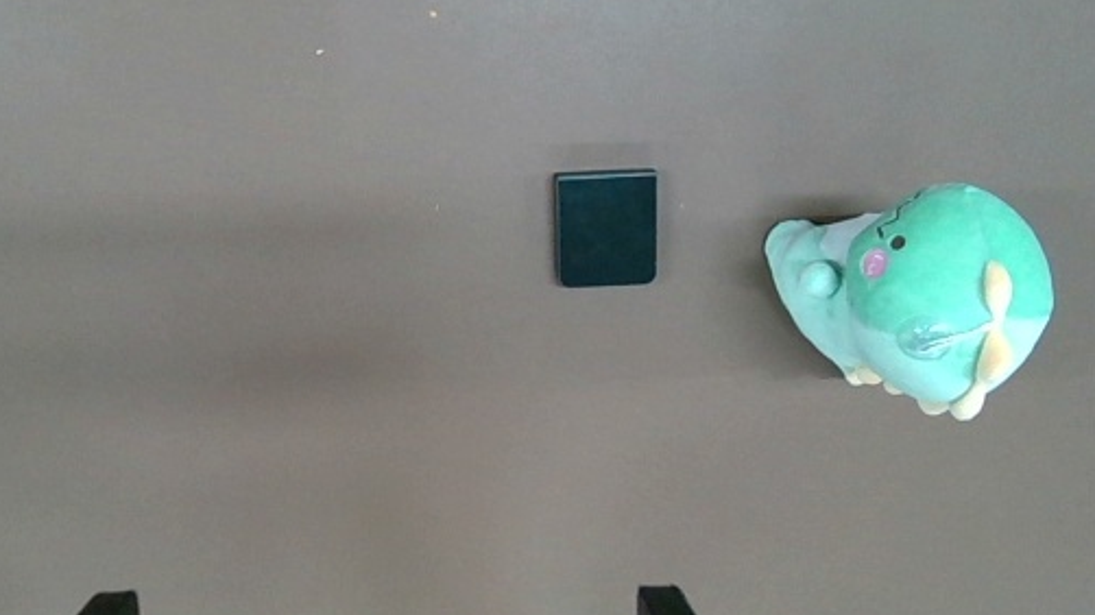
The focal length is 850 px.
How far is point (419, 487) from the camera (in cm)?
67.8
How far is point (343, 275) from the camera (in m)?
0.635
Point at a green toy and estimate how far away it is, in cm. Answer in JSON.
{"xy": [923, 295], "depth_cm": 45.5}
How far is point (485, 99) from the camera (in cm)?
60.0
